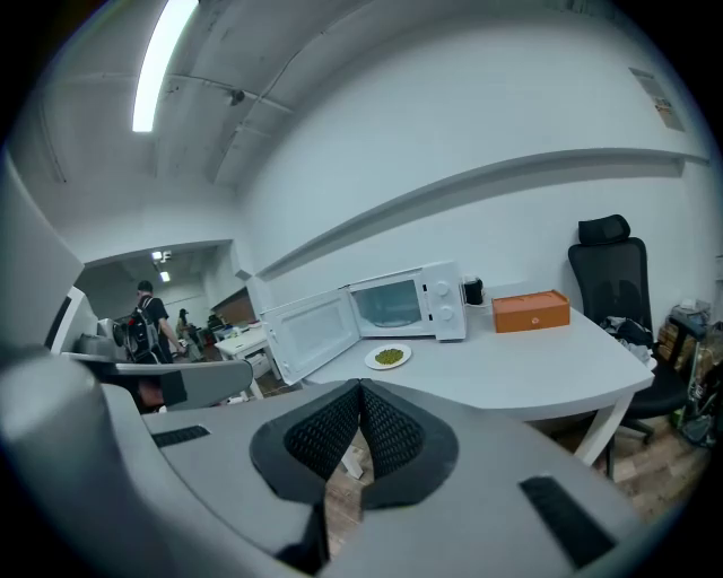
The depth of the spot at x=336, y=213 is 4.5 feet.
Measured from the camera, the spot at x=427, y=308 is 1.8 feet away.
From the look of it, the spot at x=290, y=173 is 5.0 feet from the camera.
In this image, the depth of the spot at x=382, y=185 is roughly 3.6 feet.
